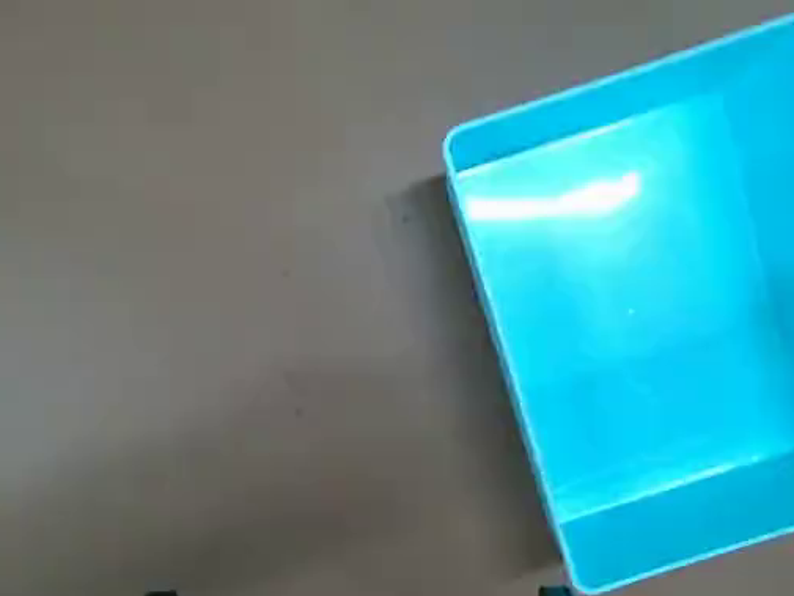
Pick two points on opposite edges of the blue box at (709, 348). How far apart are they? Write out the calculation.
Real size ≈ 32.3 cm
Endpoints: (624, 73), (769, 539)
Size in pixels = √((769 - 624)² + (539 - 73)²) = 488 px
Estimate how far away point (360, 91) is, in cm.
46.1
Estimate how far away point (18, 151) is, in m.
0.465
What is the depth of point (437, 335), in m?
0.485
